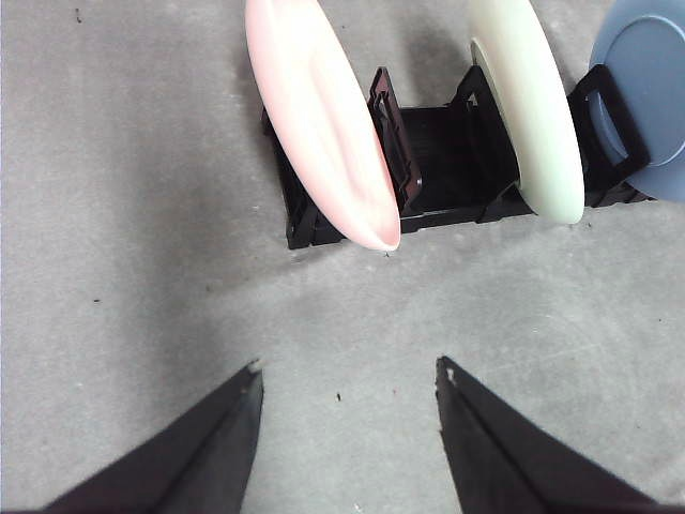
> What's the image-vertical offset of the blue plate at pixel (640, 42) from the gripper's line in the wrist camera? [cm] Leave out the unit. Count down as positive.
-9.7
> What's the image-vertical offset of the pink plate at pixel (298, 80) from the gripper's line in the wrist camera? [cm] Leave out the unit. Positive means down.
-6.8
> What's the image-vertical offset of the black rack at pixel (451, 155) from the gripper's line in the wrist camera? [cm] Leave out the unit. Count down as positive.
-0.3
